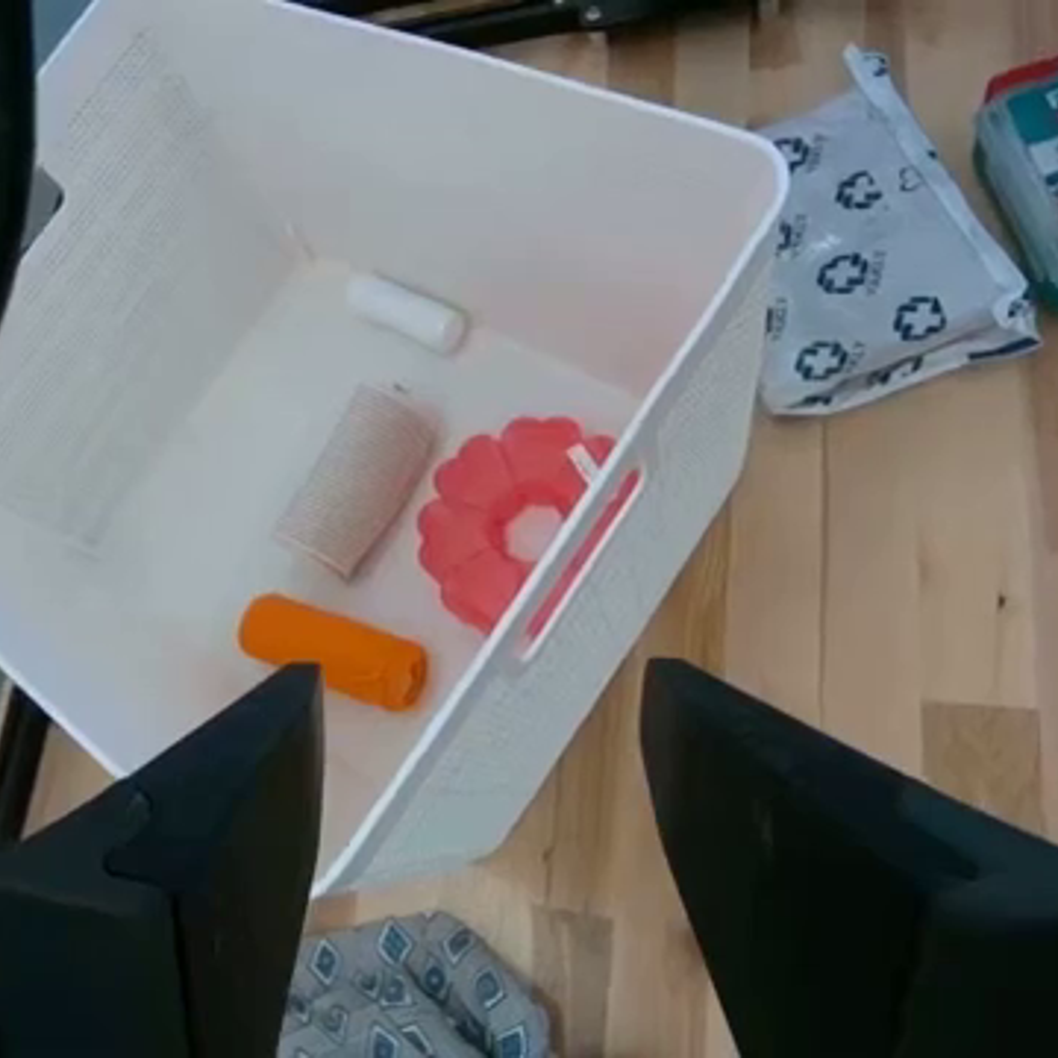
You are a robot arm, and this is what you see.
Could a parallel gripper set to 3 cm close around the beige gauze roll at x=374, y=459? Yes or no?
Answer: no
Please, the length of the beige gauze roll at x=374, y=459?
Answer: Roughly 10.4 cm at its longest.
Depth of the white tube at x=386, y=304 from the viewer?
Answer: Roughly 58.9 cm.
